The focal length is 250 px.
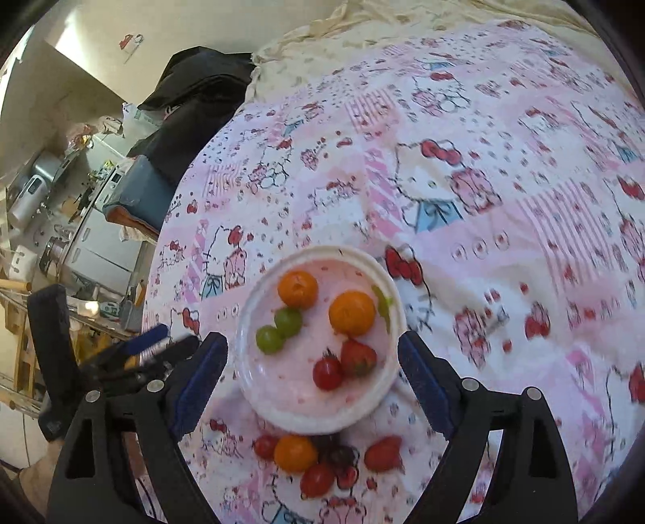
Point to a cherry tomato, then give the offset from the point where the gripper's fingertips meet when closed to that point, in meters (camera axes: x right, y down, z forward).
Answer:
(327, 374), offset (0.013, 0.060, 0.081)

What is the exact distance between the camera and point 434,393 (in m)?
0.070

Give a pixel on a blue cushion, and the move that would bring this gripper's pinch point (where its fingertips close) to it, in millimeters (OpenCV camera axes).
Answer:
(142, 192), offset (-405, -217, 344)

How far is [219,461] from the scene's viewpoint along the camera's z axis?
0.227m

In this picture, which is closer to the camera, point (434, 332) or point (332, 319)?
point (434, 332)

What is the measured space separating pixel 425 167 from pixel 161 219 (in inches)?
22.01

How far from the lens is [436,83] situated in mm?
289

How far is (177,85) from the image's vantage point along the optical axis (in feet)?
2.508

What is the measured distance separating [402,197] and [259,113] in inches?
21.95

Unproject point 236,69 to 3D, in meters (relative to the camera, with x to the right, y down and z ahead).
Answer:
(-0.359, -0.940, 0.855)

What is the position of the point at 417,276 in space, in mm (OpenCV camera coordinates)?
(95, 8, 212)

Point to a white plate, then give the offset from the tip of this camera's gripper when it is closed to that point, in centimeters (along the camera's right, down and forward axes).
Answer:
[250, 387], offset (-6.9, 9.5, 11.7)

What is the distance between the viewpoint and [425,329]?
19.6 centimetres

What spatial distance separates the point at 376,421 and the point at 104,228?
110.48 inches

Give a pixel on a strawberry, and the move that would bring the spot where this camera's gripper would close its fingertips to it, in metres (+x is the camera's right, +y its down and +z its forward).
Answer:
(383, 454), offset (0.056, 0.114, 0.024)

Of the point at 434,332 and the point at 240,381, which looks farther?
the point at 240,381

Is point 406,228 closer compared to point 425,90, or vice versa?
point 406,228

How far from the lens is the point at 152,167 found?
0.507m

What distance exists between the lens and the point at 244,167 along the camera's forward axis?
1.526 ft

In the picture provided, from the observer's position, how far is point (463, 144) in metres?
0.229

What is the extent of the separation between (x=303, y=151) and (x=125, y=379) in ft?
1.334
